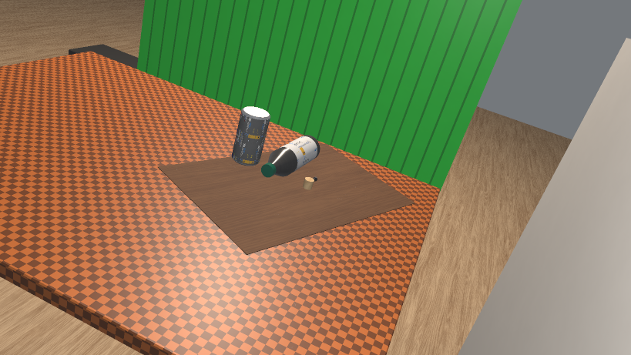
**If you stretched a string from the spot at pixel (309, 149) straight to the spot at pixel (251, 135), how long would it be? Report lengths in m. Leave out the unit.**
0.15

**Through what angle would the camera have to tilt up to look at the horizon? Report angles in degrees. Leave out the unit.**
26

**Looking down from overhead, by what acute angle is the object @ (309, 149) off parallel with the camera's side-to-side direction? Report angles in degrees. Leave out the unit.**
64

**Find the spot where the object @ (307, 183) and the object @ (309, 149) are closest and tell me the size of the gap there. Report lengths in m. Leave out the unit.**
0.03

